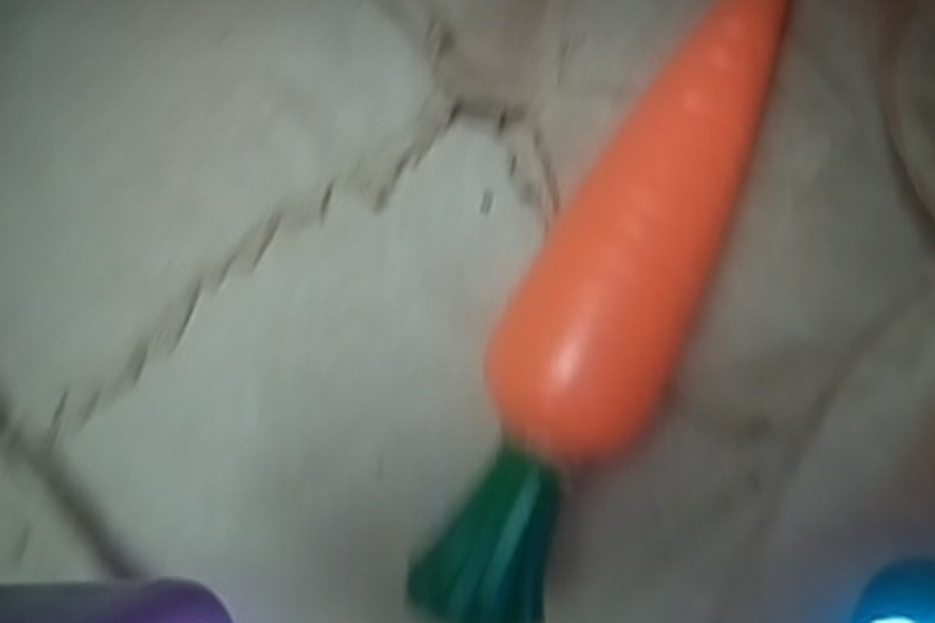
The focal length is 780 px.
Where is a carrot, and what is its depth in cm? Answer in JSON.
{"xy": [638, 270], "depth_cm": 13.1}
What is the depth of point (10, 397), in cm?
15.1
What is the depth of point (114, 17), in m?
0.149
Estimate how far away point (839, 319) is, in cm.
15.1
